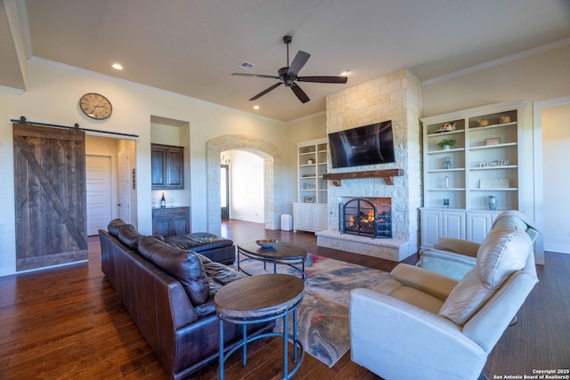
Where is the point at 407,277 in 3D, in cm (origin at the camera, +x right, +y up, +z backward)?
(108, -77, -212)

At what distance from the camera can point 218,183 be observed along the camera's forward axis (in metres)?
6.08

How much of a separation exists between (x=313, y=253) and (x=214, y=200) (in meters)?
2.81

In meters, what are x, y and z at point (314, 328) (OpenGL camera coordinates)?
(0.28, -1.28, -2.22)

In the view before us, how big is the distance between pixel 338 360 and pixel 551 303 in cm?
258

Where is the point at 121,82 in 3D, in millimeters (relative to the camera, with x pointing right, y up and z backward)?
(-3174, 2093, -4676)

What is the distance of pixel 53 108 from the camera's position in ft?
13.2

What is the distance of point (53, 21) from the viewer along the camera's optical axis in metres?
3.00

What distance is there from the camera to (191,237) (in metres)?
4.08

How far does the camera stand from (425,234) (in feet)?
15.2

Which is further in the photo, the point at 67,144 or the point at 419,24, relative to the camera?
the point at 67,144

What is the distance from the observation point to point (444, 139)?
4.81 metres

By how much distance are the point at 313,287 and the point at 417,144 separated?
11.5ft

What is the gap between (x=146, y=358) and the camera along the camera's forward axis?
187 centimetres

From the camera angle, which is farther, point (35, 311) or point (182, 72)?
point (182, 72)

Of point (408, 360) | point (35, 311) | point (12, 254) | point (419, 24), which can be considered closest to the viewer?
point (408, 360)

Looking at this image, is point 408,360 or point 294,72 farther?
point 294,72

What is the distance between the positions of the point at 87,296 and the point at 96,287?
0.27 metres

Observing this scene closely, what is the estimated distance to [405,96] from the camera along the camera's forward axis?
440 centimetres

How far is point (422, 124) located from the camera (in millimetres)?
4820

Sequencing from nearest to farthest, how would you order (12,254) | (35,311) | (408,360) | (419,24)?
(408,360) < (35,311) < (419,24) < (12,254)

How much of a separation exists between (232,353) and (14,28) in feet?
13.1

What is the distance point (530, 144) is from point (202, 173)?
632cm
